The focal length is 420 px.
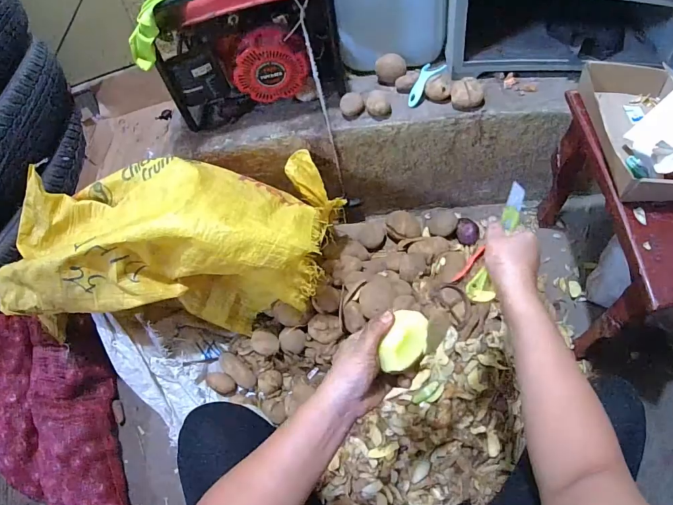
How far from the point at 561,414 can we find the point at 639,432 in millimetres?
669

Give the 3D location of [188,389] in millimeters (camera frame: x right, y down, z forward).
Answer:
(-335, 306, 852)

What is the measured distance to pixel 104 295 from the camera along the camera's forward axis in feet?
2.23

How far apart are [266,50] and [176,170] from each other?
285 millimetres

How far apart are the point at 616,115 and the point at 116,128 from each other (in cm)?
140.9

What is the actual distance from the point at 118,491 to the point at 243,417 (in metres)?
0.65

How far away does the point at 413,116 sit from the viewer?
79.9cm

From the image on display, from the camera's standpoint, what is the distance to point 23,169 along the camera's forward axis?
2.610 feet

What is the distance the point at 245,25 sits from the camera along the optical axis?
71.7cm

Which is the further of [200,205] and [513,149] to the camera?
[513,149]

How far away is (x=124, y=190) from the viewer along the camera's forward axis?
78.4cm

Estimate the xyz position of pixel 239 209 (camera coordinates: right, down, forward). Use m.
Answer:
(-0.167, -0.071, 0.698)

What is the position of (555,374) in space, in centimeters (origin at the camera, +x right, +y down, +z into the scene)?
(19.9, 11.7, 33.4)

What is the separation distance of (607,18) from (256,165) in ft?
3.05

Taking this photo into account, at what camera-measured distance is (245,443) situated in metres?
0.48

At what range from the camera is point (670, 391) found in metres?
0.71

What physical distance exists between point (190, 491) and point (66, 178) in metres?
0.91

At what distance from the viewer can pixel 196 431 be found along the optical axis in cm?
45.5

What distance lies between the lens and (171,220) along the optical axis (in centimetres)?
63.7
